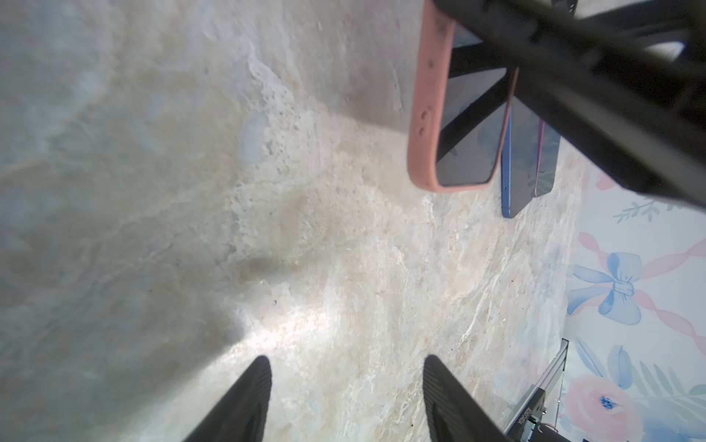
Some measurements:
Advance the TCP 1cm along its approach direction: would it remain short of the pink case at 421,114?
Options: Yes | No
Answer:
Yes
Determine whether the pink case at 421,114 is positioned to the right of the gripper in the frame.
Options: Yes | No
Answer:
Yes
